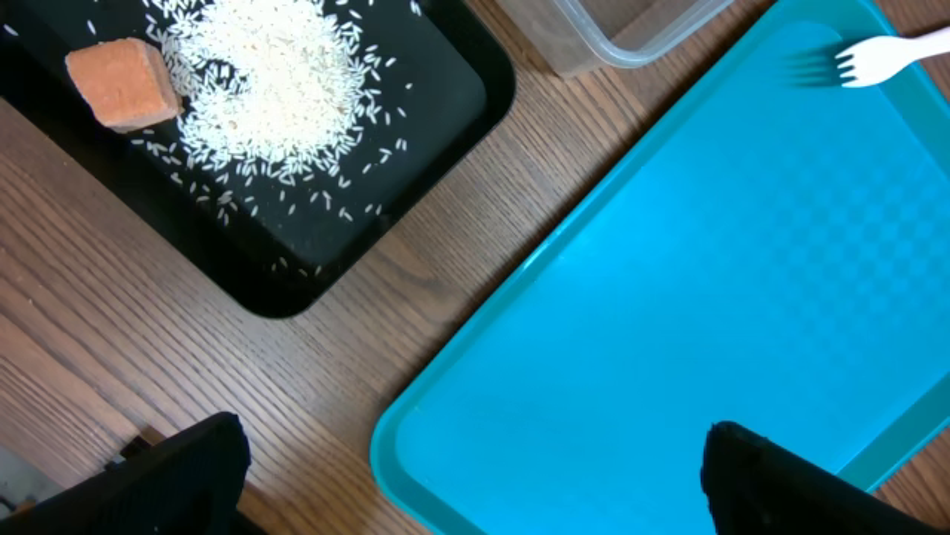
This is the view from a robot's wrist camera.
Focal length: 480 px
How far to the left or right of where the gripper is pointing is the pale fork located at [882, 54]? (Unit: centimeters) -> 23.0 to the right
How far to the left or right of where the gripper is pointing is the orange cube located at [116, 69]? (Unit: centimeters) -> 17.5 to the left
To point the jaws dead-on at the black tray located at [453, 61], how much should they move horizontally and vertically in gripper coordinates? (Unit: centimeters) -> 1.3 to the left; 5.8 up
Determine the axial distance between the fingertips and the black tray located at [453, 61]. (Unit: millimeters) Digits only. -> 223
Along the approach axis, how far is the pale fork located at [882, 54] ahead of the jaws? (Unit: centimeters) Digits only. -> 22.7
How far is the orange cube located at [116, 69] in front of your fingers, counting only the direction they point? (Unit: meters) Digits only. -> 0.180
